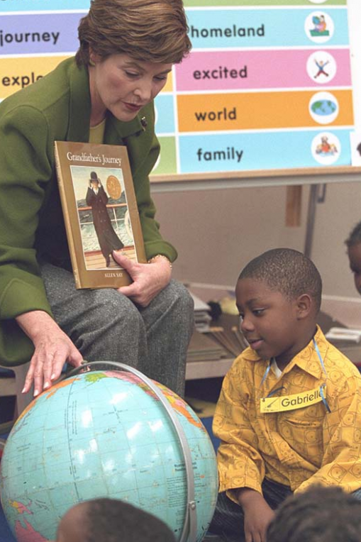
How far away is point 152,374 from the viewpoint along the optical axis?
2253 millimetres

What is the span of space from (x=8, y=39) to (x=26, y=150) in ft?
3.88

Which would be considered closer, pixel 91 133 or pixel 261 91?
pixel 91 133

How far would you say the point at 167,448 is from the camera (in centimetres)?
159

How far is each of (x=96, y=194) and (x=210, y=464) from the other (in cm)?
84

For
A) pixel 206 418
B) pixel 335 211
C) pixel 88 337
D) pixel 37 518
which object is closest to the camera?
pixel 37 518

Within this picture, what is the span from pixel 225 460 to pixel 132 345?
0.38 metres

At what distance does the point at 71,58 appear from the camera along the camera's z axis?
228 cm

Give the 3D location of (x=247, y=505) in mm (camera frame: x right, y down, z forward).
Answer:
(161, 567, 1971)

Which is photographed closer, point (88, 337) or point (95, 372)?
point (95, 372)

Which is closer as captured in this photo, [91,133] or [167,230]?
[91,133]

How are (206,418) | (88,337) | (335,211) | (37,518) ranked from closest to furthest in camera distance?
(37,518), (88,337), (206,418), (335,211)

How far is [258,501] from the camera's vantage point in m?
1.97

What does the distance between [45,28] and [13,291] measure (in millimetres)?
1490

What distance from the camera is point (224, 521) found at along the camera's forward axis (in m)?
2.07

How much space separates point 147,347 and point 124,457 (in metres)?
0.67

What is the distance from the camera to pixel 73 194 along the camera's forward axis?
2142 mm

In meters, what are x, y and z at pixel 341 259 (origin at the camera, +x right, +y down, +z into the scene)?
(0.92, -0.07, 4.70)

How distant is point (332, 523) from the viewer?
1.25 m

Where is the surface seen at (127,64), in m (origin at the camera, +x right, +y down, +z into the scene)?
(-0.13, -0.52, 2.06)

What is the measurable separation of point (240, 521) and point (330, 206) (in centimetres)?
294

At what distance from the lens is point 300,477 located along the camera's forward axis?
2025 mm

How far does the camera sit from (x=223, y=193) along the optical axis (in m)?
4.93
